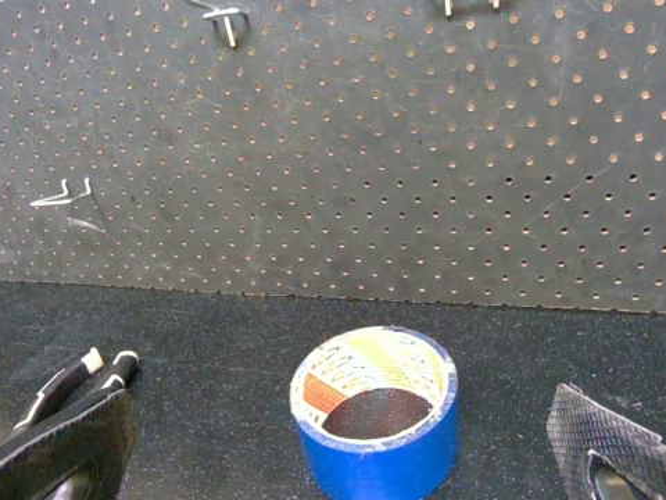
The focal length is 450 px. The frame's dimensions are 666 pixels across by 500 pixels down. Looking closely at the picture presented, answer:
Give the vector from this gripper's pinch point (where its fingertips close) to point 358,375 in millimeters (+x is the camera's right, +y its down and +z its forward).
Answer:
(13, 49, 188)

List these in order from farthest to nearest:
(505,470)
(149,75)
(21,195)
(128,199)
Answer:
(21,195)
(128,199)
(149,75)
(505,470)

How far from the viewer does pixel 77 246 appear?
50.0 centimetres

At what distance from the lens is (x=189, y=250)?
1.479 ft

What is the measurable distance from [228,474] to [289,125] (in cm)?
24.5

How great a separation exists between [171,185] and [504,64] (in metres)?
0.297

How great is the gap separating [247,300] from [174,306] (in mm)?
68

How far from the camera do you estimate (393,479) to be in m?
0.212

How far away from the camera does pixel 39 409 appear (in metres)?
0.308

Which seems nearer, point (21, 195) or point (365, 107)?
point (365, 107)

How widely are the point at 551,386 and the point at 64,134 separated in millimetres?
461

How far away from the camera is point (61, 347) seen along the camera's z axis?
38.4 cm

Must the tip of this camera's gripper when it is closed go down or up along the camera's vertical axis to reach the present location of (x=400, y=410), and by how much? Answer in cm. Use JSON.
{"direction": "down", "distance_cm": 6.9}

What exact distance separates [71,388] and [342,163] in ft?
0.854

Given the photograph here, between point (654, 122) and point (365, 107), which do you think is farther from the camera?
point (365, 107)

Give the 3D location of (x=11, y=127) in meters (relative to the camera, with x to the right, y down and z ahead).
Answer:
(-0.314, -0.120, 0.449)

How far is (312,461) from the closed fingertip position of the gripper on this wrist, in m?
0.154

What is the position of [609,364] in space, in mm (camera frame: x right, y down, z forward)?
(177, 74, 283)

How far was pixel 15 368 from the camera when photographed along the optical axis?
1.211ft

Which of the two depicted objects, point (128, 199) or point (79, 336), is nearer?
point (79, 336)

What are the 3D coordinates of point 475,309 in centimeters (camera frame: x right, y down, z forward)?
(11.3, 4.7, 35.7)

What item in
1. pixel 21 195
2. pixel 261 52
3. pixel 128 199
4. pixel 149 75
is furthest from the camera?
pixel 21 195

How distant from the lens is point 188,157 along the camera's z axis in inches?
15.74

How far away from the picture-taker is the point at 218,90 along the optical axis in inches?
14.17

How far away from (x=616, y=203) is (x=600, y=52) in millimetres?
98

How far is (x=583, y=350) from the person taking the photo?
0.297 m

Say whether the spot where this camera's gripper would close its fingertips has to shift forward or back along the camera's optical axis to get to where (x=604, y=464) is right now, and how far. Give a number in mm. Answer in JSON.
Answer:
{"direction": "back", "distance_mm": 21}
